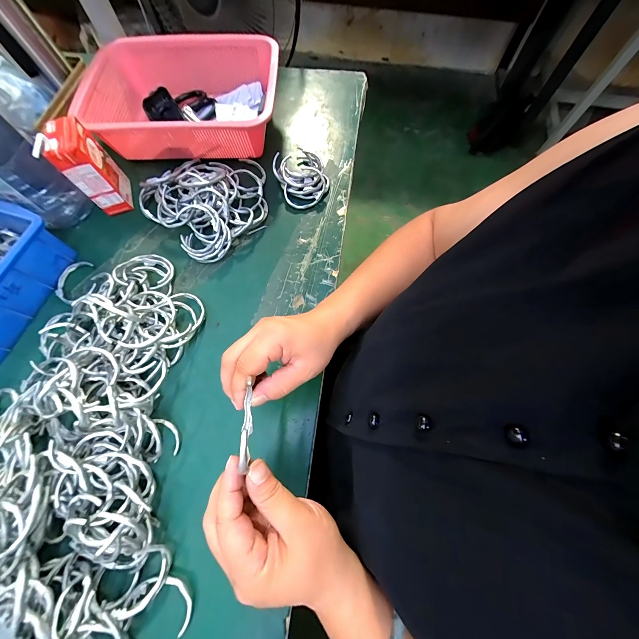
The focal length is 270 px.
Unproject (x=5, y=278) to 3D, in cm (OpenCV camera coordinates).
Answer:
(-38.6, -5.1, 33.8)

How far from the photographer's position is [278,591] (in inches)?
6.72

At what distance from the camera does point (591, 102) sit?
133.9cm

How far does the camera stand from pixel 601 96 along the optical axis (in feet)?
4.33

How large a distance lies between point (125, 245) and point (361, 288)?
1.217 ft

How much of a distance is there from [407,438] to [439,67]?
222.2 centimetres

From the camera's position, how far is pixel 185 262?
1.315 feet

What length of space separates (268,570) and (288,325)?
0.537 ft

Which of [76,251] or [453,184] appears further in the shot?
[453,184]

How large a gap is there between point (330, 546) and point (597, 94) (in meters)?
2.15

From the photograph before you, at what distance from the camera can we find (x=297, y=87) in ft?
1.75

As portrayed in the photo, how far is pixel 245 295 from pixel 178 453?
0.684 ft

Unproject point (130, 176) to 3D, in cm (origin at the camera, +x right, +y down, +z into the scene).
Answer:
(-31.9, -24.2, 46.3)

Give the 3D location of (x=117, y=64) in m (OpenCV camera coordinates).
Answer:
(-0.335, -0.421, 0.454)

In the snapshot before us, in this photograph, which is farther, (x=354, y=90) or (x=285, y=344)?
(x=354, y=90)

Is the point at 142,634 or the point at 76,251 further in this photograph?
the point at 76,251

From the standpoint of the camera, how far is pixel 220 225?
1.251 feet

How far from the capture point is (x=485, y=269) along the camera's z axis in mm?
190

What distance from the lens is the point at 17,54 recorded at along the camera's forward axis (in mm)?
415

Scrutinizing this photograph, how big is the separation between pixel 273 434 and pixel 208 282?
0.730 ft

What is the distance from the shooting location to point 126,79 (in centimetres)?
47.2

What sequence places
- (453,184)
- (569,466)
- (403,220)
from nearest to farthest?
(569,466) < (403,220) < (453,184)

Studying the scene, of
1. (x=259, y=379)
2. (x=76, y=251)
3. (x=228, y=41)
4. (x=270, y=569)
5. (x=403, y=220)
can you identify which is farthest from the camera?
(x=403, y=220)
